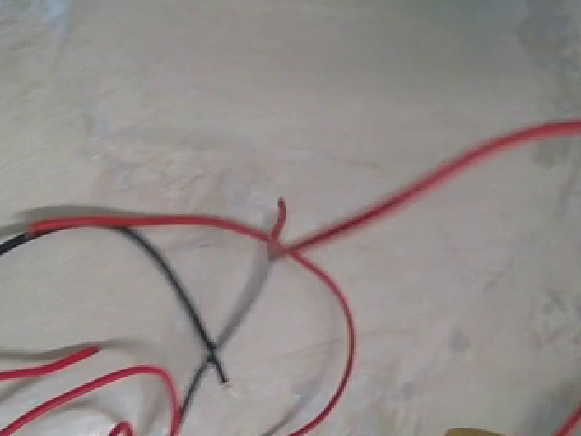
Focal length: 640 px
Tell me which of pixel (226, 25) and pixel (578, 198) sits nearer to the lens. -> Pixel (226, 25) is nearer.
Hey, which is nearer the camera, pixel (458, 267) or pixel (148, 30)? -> Pixel (148, 30) sits closer.
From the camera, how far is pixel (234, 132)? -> Roughly 0.280 meters from the viewpoint.
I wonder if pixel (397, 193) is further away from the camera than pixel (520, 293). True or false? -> false
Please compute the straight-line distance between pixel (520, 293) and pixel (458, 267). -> Roughly 0.085 meters in a straight line.
